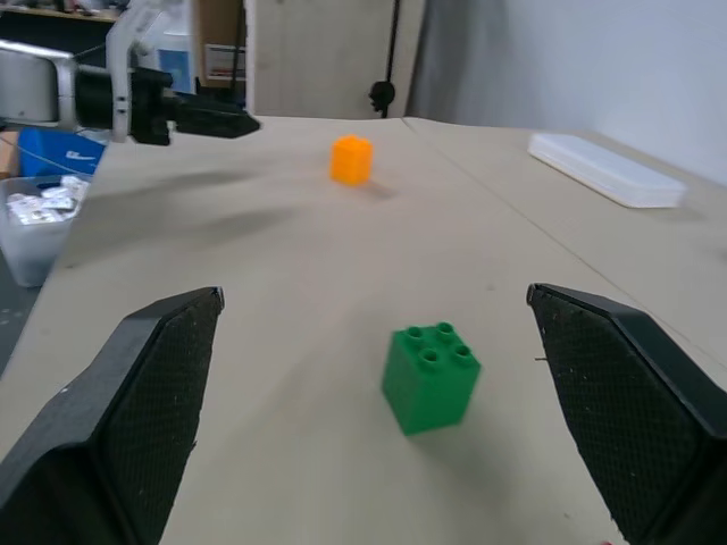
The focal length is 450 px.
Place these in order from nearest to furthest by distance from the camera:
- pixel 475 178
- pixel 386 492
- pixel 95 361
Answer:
1. pixel 95 361
2. pixel 386 492
3. pixel 475 178

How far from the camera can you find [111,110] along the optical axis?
0.34 m

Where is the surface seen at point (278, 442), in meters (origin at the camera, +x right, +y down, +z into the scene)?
(-0.033, 0.074, 0.192)

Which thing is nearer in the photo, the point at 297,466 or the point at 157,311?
the point at 157,311

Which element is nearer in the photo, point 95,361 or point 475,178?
point 95,361

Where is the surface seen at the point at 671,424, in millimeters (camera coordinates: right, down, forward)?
(43, 21, 61)

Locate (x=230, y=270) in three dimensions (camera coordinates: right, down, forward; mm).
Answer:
(-84, 0, 298)

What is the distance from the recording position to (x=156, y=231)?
13.08 inches

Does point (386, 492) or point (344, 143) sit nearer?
point (386, 492)

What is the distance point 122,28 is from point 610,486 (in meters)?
0.38

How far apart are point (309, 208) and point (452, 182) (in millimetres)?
183

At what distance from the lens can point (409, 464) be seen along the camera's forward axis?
19.1cm

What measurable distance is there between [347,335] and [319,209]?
168mm

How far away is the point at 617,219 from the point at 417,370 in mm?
378

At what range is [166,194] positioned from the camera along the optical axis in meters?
0.38

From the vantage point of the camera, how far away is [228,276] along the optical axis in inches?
11.52

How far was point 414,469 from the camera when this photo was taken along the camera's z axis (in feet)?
0.62

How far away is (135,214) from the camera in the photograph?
0.35m

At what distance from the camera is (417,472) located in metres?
0.19

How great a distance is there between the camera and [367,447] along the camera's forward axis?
0.20 meters

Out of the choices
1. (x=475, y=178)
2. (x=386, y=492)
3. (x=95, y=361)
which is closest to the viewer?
(x=95, y=361)

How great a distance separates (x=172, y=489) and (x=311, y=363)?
0.534ft

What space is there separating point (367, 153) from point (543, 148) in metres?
0.29
